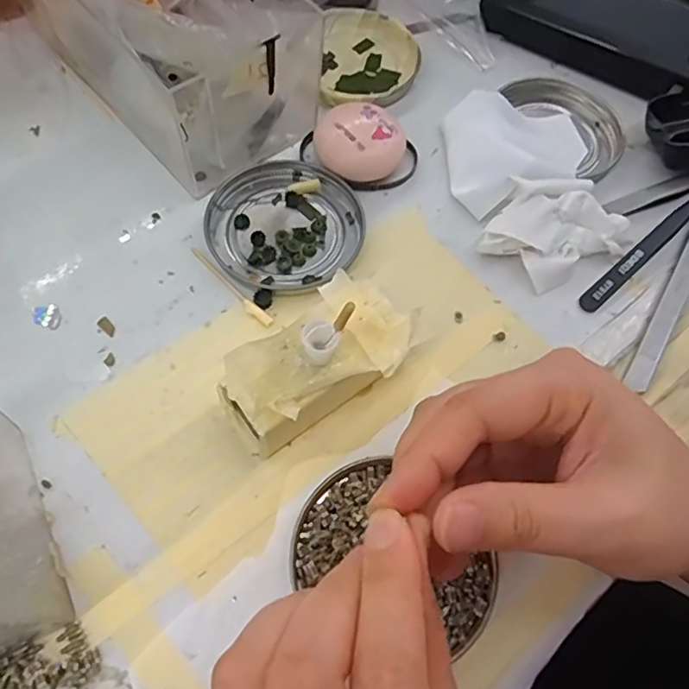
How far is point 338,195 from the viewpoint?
317mm

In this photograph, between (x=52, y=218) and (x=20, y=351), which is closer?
(x=20, y=351)

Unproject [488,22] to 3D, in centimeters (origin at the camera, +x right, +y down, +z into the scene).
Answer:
(9.3, -20.7, 37.5)

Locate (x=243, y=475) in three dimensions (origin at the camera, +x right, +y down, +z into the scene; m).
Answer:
(-0.043, 0.055, 0.247)

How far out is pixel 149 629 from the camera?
219mm

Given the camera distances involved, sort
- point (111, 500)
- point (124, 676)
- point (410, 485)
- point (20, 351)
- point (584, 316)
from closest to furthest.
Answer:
point (410, 485) → point (124, 676) → point (111, 500) → point (20, 351) → point (584, 316)

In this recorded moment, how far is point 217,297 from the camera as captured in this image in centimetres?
28.4

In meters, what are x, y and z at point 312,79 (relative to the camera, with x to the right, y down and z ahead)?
(-0.018, -0.144, 0.316)

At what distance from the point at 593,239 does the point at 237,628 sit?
24.9 cm

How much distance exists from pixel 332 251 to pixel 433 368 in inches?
3.15

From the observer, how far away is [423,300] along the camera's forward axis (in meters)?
0.293

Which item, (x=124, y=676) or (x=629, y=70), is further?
(x=629, y=70)

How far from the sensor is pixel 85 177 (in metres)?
0.314

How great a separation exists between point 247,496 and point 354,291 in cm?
9.8

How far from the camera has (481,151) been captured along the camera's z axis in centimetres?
32.4

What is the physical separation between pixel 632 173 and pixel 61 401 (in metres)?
0.327

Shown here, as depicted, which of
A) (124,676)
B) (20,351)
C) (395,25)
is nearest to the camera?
(124,676)

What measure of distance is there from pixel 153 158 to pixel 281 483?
0.629 feet

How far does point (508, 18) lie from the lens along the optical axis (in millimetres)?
367

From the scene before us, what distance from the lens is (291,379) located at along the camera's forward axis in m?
0.232

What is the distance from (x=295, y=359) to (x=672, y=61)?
11.67 inches

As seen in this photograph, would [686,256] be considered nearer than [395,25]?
Yes

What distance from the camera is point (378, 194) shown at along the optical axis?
0.320m
